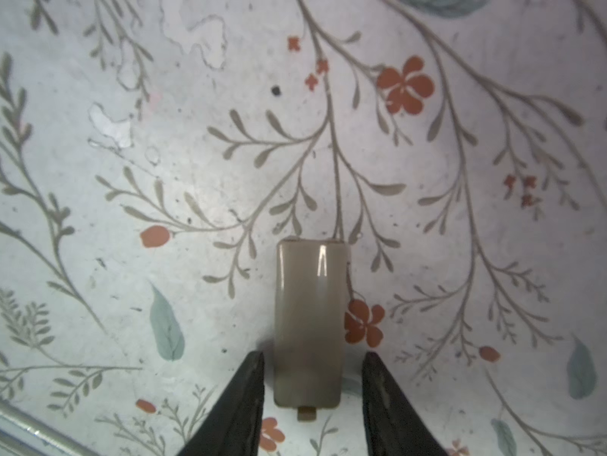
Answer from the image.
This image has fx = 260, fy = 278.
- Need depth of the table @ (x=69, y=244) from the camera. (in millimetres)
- Looks like 92 millimetres.
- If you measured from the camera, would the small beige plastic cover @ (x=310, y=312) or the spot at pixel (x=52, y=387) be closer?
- Should be the small beige plastic cover @ (x=310, y=312).
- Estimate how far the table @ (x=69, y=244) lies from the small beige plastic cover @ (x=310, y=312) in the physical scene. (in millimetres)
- That's roughly 87 millimetres.
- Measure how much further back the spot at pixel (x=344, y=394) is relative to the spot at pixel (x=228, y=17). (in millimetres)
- Estimated 30 millimetres.
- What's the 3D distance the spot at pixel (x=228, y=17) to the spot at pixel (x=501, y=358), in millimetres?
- Looks like 140 millimetres.
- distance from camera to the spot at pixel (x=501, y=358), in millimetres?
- The spot at pixel (x=501, y=358) sits about 93 millimetres away.
